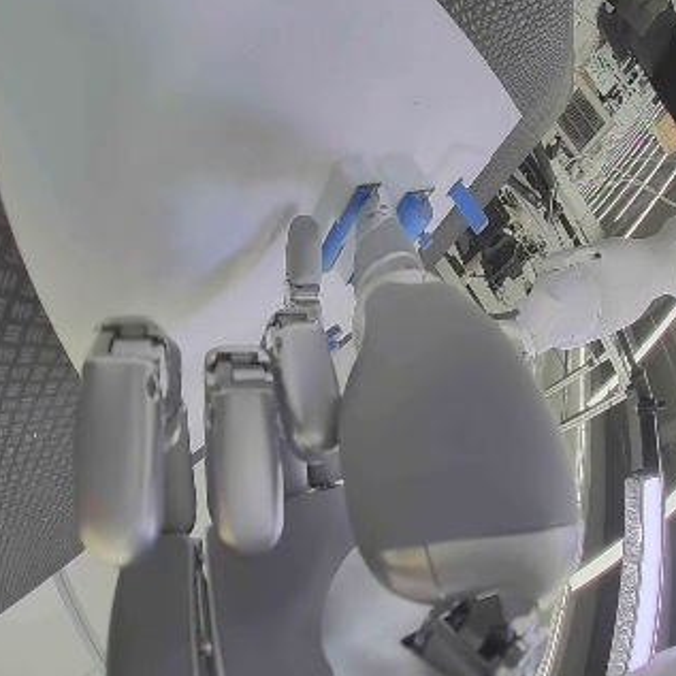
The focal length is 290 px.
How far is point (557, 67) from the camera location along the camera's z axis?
19.9 centimetres

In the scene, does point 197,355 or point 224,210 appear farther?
point 197,355

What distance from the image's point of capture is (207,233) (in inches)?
3.66

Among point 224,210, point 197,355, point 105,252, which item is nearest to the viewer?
point 105,252

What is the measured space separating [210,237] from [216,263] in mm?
14

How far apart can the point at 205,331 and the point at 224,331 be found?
15mm

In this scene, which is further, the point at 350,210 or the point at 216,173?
the point at 350,210

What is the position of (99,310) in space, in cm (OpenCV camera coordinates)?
(-8.1, -0.6, 7.7)

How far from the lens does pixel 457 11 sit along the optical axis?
8.1 centimetres

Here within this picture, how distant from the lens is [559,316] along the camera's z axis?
307 mm

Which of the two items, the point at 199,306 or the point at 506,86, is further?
the point at 506,86

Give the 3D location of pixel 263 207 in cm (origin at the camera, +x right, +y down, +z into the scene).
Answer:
(-2.9, -4.0, 10.4)

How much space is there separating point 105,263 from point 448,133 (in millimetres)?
191

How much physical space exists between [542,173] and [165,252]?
2.664ft

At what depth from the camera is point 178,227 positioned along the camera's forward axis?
81mm

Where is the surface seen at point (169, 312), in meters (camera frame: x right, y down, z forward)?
(-0.070, -0.008, 0.108)

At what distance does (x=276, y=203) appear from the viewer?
108 millimetres

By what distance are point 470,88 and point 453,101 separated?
18 mm

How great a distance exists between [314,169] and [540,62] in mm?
242

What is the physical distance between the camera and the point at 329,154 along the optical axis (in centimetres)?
10.5

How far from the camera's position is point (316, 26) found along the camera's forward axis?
2.34 inches

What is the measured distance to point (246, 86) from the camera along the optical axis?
6.2 centimetres

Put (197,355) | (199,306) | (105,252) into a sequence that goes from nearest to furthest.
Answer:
1. (105,252)
2. (199,306)
3. (197,355)
